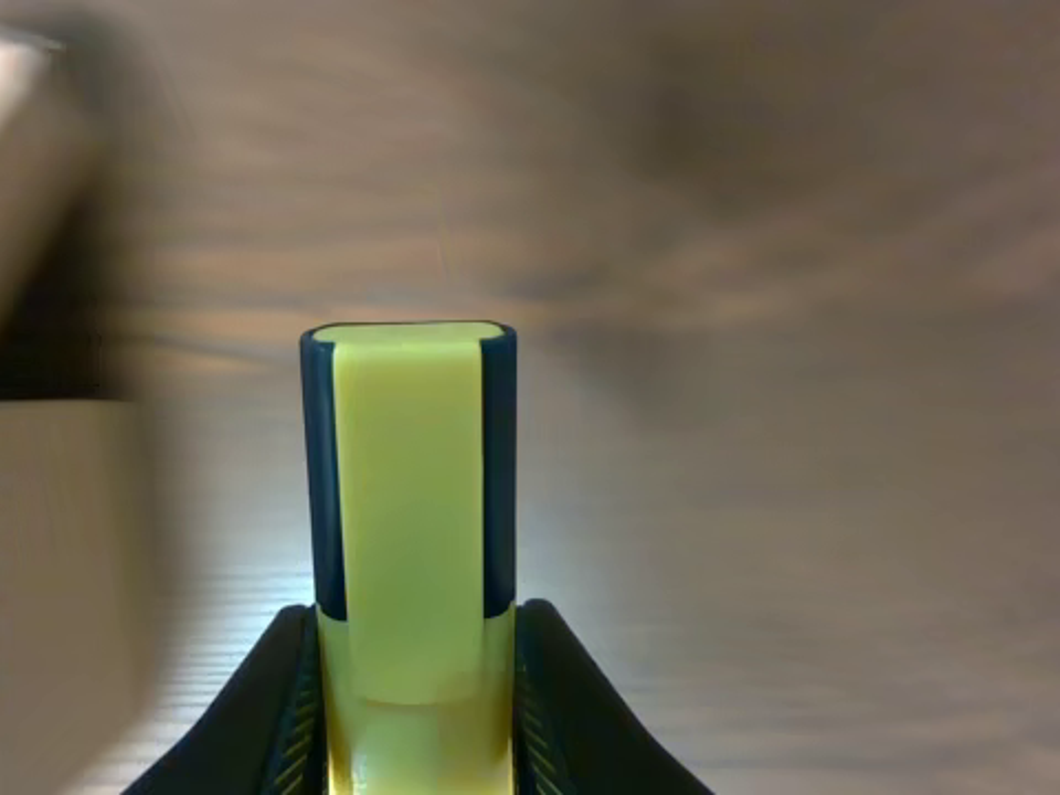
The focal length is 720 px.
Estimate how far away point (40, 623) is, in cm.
22.7
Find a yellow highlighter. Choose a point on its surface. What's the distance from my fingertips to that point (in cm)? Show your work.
Where the fingertips would meet: pixel (429, 657), depth ≈ 9.5 cm
Yellow highlighter: pixel (409, 383), depth ≈ 7.4 cm
Ahead = object depth - fingertip depth = 7.4 - 9.5 = -2.1 cm
Right of the fingertips ≈ -0.2 cm
Down from the fingertips ≈ -3.6 cm
Distance = √(ahead² + right² + down²) = √((-2.1)² + (-0.2)² + (-3.6)²) = 4.2 cm
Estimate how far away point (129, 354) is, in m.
0.297
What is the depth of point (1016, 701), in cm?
24.9
